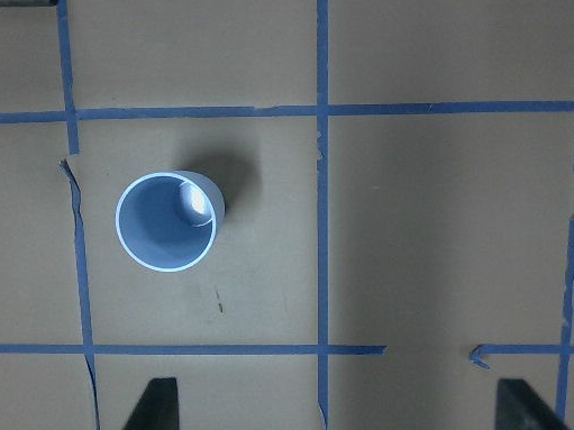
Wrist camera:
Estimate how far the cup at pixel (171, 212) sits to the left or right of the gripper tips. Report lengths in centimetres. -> 13.2 centimetres left
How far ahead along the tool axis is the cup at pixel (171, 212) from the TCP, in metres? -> 0.341 metres
